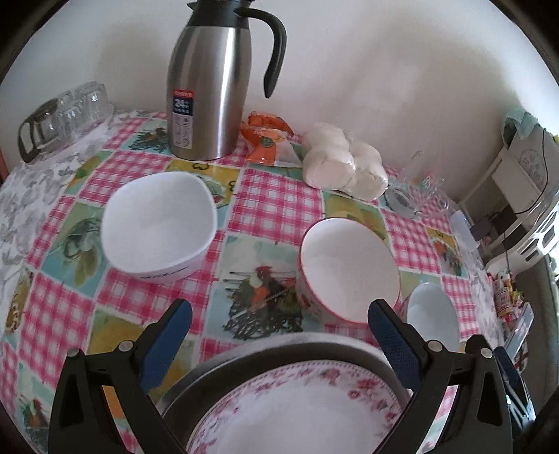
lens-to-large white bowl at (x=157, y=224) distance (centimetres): 22.3
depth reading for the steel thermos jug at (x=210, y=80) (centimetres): 21.1
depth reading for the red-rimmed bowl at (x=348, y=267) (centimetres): 23.7
